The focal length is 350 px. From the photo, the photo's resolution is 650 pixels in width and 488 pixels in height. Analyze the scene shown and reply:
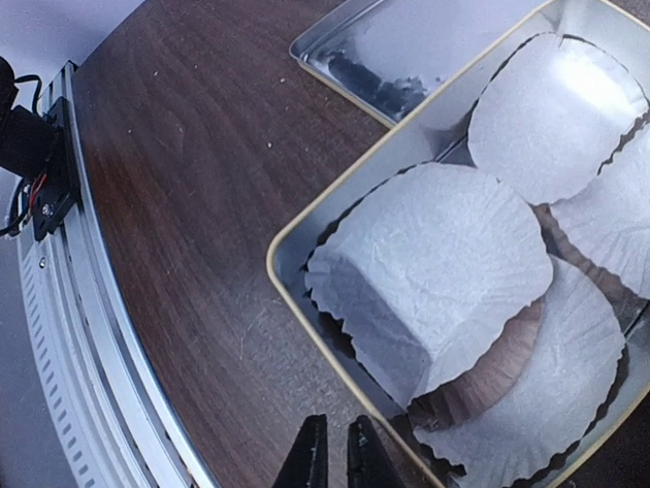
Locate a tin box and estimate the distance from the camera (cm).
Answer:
(292, 257), 13.9 cm

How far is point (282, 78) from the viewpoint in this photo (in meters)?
0.203

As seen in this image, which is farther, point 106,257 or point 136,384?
point 106,257

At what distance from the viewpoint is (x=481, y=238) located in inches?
4.62

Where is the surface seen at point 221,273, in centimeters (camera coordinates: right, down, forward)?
(-5.4, 1.5, 17.6)

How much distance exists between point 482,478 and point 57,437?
0.930 feet

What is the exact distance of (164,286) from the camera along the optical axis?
187 mm

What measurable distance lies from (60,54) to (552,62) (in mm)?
577

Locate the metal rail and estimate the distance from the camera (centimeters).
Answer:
(90, 338), 19.7 centimeters

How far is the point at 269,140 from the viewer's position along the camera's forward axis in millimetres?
190

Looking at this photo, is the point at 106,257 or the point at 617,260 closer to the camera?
the point at 617,260

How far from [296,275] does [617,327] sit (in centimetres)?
12.7

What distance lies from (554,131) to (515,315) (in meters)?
0.074

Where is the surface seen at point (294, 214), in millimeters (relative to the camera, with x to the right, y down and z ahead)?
(-15, -15, 171)

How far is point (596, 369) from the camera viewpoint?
9.2cm

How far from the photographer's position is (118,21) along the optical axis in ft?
1.151

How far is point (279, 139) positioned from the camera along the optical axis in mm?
189

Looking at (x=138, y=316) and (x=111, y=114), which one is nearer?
(x=138, y=316)

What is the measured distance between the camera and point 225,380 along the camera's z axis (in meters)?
0.159
